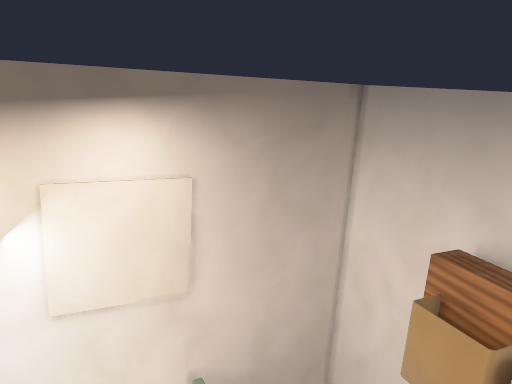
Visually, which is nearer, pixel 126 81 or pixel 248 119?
pixel 126 81

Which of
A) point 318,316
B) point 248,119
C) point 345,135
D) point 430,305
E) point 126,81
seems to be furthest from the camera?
point 318,316

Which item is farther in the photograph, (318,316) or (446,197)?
(318,316)

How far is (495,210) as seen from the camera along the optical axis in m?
1.676

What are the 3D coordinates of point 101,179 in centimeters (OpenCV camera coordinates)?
(-68.6, -5.5, 184.3)

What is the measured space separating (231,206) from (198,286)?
46.2cm

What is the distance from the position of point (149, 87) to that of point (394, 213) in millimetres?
1371

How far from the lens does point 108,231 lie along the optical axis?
1.906 meters

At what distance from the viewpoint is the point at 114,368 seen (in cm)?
210.7

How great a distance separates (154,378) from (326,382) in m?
1.227

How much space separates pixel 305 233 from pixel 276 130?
645mm

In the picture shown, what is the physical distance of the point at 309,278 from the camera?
2524 millimetres

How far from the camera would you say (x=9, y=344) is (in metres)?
1.851

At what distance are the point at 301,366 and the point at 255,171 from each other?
1372mm

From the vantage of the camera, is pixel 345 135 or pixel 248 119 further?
pixel 345 135

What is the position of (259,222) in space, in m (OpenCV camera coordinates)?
(0.019, 0.166, 2.264)

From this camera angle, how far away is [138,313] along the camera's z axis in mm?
2087

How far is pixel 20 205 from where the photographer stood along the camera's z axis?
1728 millimetres

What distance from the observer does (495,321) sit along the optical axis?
144.8 centimetres

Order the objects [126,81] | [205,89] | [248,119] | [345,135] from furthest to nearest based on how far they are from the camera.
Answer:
1. [345,135]
2. [248,119]
3. [205,89]
4. [126,81]

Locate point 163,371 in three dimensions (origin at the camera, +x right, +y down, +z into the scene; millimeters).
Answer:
(-499, 968, 2239)

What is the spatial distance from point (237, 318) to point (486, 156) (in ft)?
4.967

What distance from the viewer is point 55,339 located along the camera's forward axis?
193.7cm
